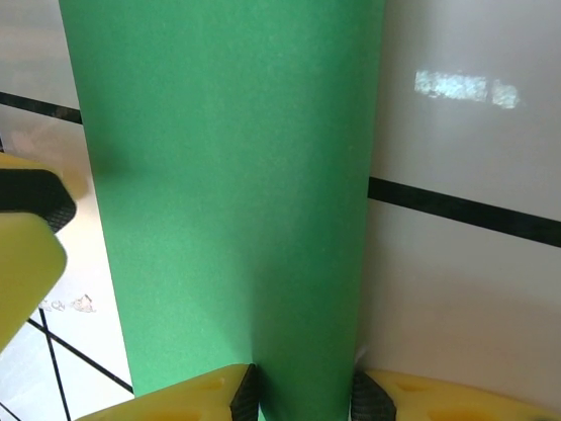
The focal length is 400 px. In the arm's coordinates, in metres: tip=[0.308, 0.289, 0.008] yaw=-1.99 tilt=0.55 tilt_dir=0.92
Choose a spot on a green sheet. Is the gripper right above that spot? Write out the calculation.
Green sheet: pixel (227, 98)
Spot straight below the gripper: (313, 382)
Error right in the image ≈ -0.014 m
Error up in the image ≈ 0.063 m
Image right, in the arm's axes = (cos(yaw), sin(yaw)) = (cos(-1.99), sin(-1.99)) = (-0.407, -0.913)
Image up, in the arm's axes = (-sin(yaw), cos(yaw)) = (0.913, -0.407)
Move = error right · image right + error up · image up = -0.014 · (-0.407, -0.913) + 0.063 · (0.913, -0.407) = (0.063, -0.013) m
Goal = tip + move = (0.308, 0.289) + (0.063, -0.013) = (0.371, 0.276) m
Length of the move = √(0.063² + (-0.013)²) = 0.064 m
Lined up (within 0.02 m)? 0.064 ≥ 0.02, so no
